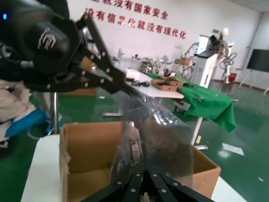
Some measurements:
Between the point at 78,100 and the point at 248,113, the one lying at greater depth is the point at 248,113.
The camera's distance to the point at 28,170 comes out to 4.4 feet.
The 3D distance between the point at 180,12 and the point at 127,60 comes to 9.7 feet.
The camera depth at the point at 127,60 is 22.0 feet.
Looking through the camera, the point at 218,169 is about 1.1 feet away.
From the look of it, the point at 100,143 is 1.6 feet from the camera.
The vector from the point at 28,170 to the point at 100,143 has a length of 4.0 feet.
